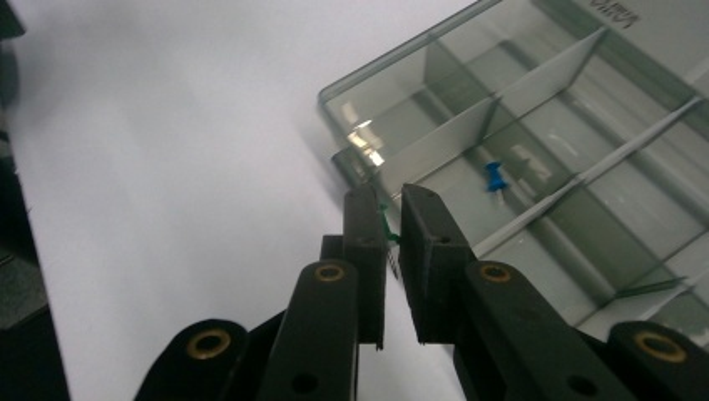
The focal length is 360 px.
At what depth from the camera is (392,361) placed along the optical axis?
16.1 centimetres

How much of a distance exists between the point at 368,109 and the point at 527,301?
15.1cm

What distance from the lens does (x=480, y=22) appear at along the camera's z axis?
0.190 meters

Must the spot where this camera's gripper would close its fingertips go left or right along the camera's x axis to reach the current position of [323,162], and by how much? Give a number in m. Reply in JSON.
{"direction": "left", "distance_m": 0.026}

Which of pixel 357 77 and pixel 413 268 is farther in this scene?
pixel 357 77

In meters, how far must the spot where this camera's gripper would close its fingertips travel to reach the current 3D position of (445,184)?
0.085

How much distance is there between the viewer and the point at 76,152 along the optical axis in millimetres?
222

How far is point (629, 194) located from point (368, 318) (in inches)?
6.52

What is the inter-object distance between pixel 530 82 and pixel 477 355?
0.141 metres

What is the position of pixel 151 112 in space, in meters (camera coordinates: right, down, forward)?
(-0.128, -0.055, 0.228)

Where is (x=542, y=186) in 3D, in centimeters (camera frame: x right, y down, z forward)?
(8.7, -0.6, 16.6)

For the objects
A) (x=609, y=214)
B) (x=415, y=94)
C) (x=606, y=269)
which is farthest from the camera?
(x=415, y=94)

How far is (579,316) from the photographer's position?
0.158 metres

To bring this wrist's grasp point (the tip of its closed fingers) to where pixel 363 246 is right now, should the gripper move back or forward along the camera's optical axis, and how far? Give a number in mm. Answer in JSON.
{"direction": "back", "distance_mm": 35}

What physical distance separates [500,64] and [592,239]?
11.4 centimetres

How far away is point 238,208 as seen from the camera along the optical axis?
197 millimetres

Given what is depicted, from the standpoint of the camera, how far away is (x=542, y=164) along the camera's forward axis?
0.155m

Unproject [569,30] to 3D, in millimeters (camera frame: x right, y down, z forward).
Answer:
(111, -87, 185)

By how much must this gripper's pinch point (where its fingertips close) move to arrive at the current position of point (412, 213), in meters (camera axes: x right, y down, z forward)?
(0.005, -0.003, -0.024)

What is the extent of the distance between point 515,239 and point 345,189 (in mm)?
88

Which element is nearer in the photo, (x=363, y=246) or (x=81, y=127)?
(x=363, y=246)

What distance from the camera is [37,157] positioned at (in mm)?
223

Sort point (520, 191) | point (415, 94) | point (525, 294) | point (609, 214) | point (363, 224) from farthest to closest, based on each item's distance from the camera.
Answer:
point (415, 94) → point (520, 191) → point (609, 214) → point (363, 224) → point (525, 294)

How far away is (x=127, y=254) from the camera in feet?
0.633

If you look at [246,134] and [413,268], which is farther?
[246,134]

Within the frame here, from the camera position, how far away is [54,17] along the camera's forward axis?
0.883 ft

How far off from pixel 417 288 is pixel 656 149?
0.579 ft
